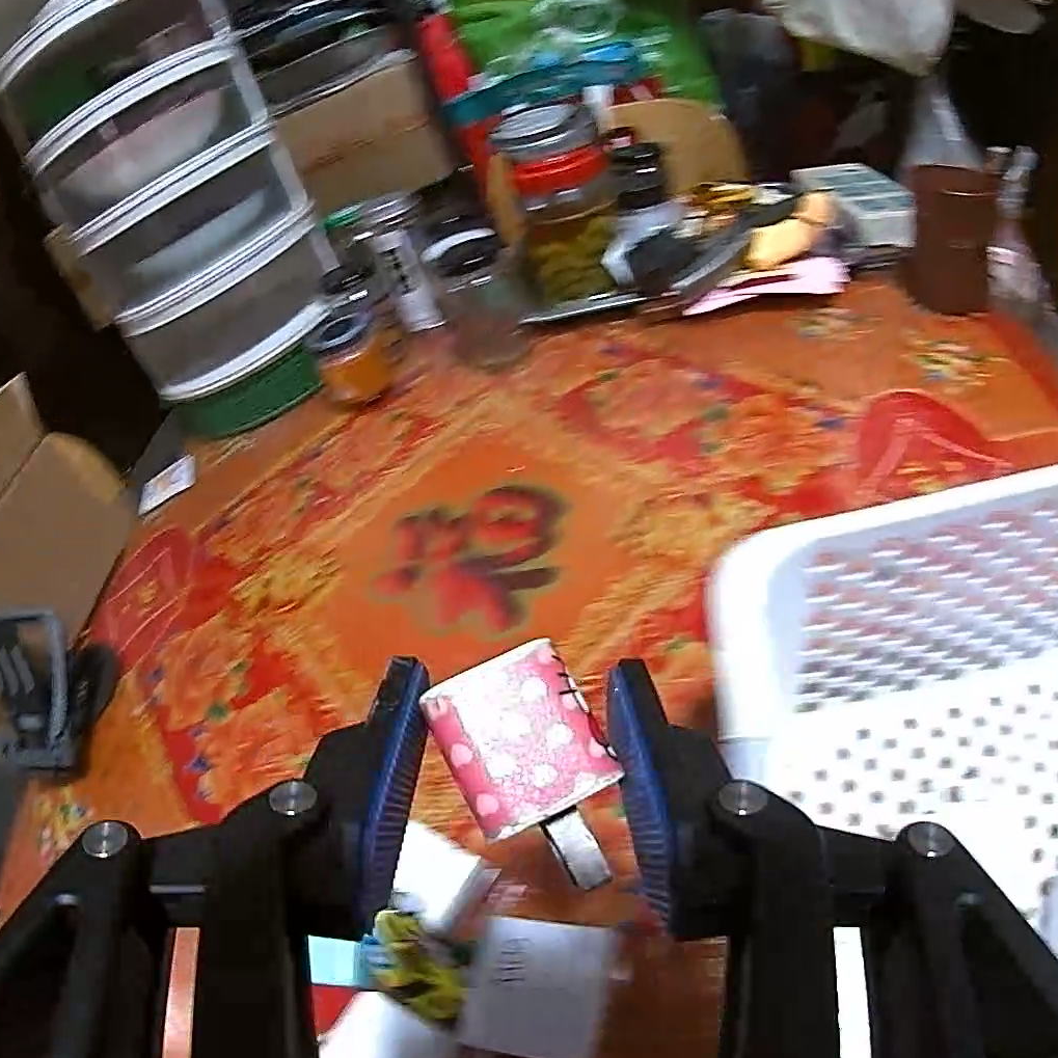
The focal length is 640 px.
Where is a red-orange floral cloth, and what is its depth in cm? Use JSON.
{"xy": [494, 543], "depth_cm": 41.3}
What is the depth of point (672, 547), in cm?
36.7
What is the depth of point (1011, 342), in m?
0.396
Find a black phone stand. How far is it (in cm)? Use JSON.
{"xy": [17, 688], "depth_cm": 35.4}
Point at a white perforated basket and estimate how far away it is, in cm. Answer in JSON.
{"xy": [754, 585], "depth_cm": 18.1}
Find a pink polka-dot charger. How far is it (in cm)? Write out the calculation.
Pixel: (520, 753)
Endpoints: (450, 773), (585, 704)
Size in the image = √((585 − 450)² + (773 − 704)²) = 152 px
Real size ≈ 2.7 cm
Depth = focal length × real size ÷ size in the image = 640 × 2.7 ÷ 152 = 11.4 cm
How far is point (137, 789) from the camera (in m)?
0.341
